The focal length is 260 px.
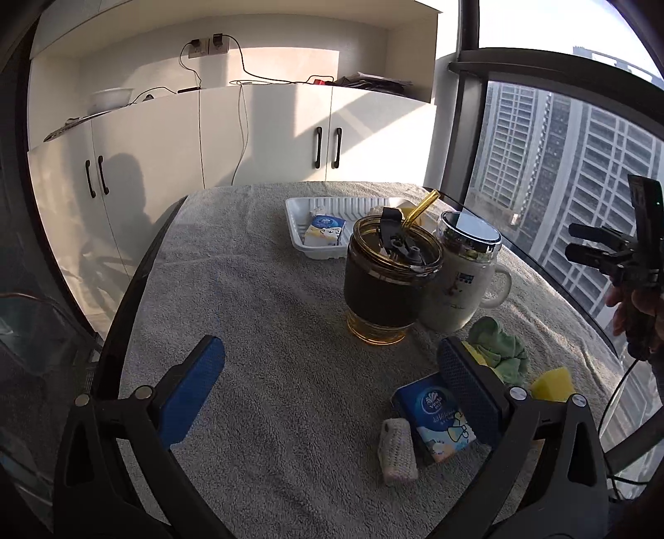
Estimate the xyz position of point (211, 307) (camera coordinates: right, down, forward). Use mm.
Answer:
(-139, 51, 277)

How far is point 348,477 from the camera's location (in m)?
0.143

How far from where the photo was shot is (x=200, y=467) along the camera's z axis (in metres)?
0.132

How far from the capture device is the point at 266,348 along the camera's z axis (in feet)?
0.794

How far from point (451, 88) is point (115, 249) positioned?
1.351 m

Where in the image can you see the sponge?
(552, 384)

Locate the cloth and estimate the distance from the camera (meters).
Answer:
(501,346), 0.190 meters

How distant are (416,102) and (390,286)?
2.609ft

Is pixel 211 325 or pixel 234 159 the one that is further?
pixel 234 159

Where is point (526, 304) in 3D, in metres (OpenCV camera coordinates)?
(0.317, 0.063, 0.320)

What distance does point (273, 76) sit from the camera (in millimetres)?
858

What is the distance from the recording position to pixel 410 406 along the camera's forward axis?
0.571 feet

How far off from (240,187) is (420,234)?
1.756ft

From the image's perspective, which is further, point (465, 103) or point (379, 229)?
point (465, 103)

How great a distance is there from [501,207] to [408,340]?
812 millimetres

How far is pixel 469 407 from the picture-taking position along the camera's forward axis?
7.1cm

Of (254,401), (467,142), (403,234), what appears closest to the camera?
(254,401)

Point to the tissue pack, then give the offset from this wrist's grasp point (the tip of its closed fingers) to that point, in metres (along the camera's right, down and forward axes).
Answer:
(439, 416), offset (0.087, 0.085, 0.032)

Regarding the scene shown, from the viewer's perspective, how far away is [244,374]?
0.214 metres

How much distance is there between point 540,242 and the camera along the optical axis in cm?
63.3
